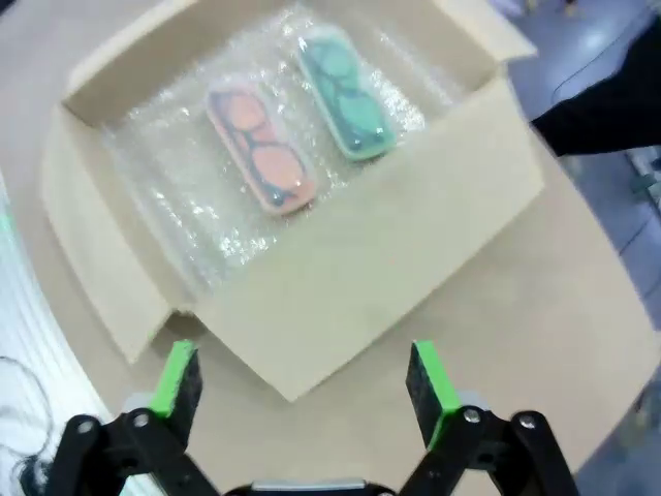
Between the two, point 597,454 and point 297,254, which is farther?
point 597,454

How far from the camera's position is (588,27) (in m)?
1.446

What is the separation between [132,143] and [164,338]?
0.716 feet

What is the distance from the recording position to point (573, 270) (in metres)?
0.374

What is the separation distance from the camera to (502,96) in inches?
11.61

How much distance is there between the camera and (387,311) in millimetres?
321

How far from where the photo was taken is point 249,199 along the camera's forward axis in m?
0.365

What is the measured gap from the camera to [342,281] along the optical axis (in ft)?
0.968

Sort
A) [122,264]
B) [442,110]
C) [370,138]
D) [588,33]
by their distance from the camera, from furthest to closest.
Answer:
[588,33], [442,110], [370,138], [122,264]

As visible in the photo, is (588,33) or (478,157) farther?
(588,33)

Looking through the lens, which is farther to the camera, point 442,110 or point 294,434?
point 442,110

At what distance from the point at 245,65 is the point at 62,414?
614 millimetres

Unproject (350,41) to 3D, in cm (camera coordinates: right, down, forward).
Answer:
(2.2, -24.8, 38.5)

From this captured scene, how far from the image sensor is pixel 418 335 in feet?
1.187

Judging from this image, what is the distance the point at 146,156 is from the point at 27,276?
38.1 centimetres

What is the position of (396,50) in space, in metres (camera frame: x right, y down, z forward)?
(0.075, -0.238, 0.385)

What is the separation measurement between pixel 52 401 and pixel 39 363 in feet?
0.227

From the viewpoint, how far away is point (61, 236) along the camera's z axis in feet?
1.052

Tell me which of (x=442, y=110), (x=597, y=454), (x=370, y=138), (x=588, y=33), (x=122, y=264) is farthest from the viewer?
(x=588, y=33)

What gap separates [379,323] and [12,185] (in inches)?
20.13

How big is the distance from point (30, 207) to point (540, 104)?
175.2 centimetres

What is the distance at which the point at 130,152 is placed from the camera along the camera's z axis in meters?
0.361

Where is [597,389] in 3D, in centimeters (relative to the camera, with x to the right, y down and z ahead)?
(33.0, 16.6, 35.7)
